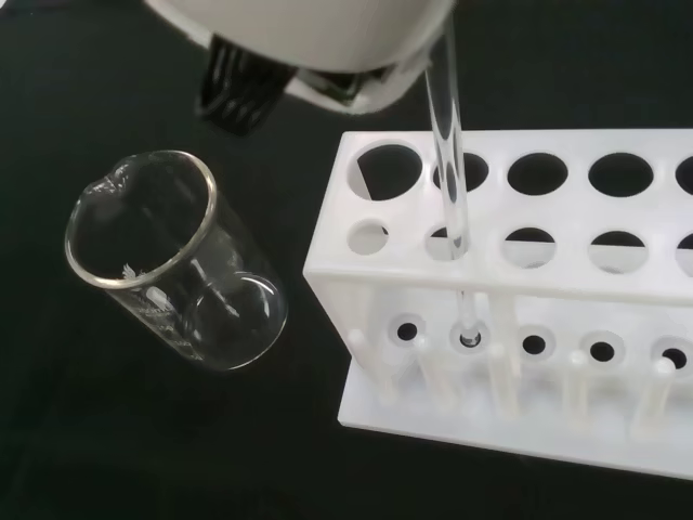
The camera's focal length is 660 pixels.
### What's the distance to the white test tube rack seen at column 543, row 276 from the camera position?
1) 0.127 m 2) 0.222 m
2

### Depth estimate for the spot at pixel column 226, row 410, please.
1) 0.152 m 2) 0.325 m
2

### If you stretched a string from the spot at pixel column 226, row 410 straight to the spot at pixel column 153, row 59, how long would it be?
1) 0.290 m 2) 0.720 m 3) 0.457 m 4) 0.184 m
1

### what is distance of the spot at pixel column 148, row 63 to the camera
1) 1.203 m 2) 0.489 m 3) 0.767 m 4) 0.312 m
2

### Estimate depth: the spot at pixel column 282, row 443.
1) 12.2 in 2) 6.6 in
1

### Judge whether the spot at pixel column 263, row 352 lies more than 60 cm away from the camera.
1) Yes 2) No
2

